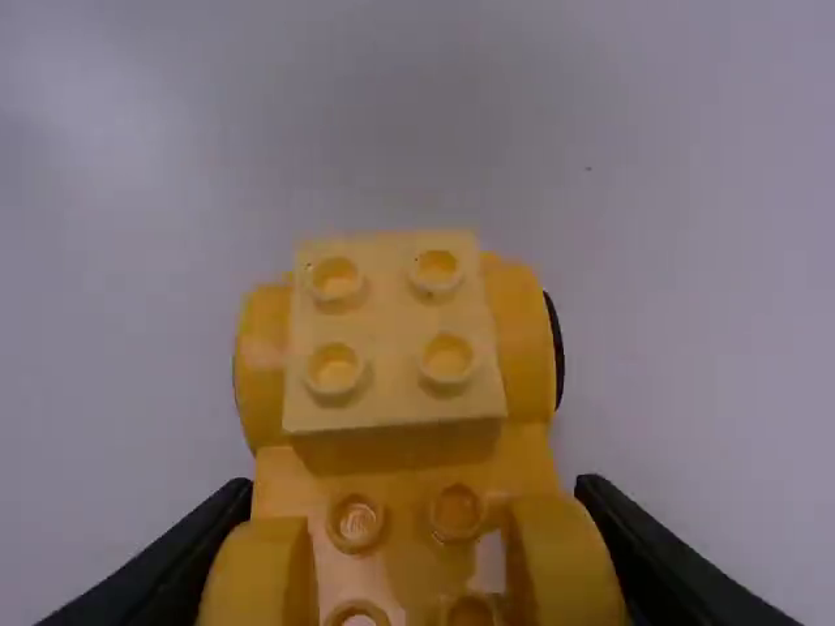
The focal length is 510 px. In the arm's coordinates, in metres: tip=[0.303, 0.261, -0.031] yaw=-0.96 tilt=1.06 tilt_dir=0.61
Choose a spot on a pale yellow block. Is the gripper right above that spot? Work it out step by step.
Pale yellow block: pixel (390, 380)
Where the gripper would land: (422, 506)
Offset right in the image ≈ -0.005 m
Offset up in the image ≈ 0.009 m
Image right, in the arm's axes = (cos(yaw), sin(yaw)) = (cos(-0.96), sin(-0.96)) = (0.574, -0.819)
Image up, in the arm's axes = (-sin(yaw), cos(yaw)) = (0.819, 0.574)
Move = offset right * image right + offset up * image up = -0.005 * (0.574, -0.819) + 0.009 * (0.819, 0.574) = (0.005, 0.009) m
Goal = tip + move = (0.303, 0.261) + (0.005, 0.009) = (0.308, 0.270) m
Length of the move = sqrt(0.005^2 + 0.009^2) = 0.010 m
Lined up (within 0.02 m)? 0.010 < 0.02, so yes
